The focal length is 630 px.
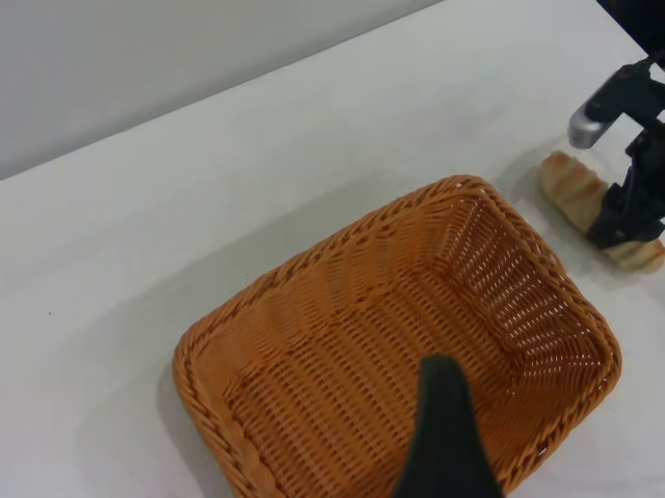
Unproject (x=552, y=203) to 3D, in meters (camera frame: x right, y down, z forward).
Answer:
(0.216, -0.054, 0.650)

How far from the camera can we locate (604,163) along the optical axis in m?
0.697

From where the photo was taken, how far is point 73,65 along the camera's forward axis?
496 mm

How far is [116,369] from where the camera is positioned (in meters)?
0.475

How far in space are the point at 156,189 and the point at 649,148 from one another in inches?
16.02

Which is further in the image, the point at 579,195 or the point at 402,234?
the point at 579,195

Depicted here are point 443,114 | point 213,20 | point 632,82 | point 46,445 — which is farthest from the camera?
point 443,114

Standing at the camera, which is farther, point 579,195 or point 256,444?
point 579,195

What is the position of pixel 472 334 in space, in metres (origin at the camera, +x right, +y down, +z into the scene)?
(0.112, 0.066, 0.539)

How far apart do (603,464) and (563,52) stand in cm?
47.6

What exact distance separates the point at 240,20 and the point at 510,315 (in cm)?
35.3

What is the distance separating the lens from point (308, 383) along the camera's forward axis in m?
0.489

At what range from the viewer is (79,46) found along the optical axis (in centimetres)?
48.6

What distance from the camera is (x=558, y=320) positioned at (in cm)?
50.0

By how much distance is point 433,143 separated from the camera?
65.1 cm

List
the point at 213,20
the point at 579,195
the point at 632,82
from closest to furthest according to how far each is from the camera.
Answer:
the point at 632,82 → the point at 213,20 → the point at 579,195

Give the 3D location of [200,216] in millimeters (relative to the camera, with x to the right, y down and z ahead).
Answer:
(-120, -35, 548)

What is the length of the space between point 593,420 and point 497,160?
0.890 feet

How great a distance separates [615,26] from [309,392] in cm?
63.3

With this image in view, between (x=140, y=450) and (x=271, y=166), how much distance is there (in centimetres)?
27.1

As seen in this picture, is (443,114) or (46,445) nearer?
(46,445)

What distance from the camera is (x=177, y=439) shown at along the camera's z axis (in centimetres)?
46.5

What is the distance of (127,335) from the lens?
19.23 inches
